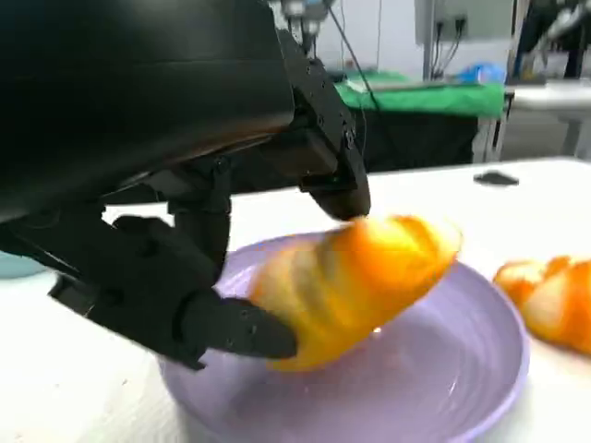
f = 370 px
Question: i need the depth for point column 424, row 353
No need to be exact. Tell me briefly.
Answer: I'd estimate 205 millimetres.

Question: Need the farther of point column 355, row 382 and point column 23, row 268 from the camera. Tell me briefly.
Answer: Point column 23, row 268 is further.

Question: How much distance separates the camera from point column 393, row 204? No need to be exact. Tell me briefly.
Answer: I'd say 435 millimetres.

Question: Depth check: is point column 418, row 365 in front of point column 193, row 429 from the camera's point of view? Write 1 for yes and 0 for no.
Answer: 0

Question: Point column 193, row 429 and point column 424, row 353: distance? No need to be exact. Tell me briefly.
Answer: Roughly 128 millimetres.

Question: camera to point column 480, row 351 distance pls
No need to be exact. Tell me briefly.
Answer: About 196 millimetres.

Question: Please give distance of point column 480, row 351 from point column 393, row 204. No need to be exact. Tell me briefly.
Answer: Straight line: 256 millimetres.

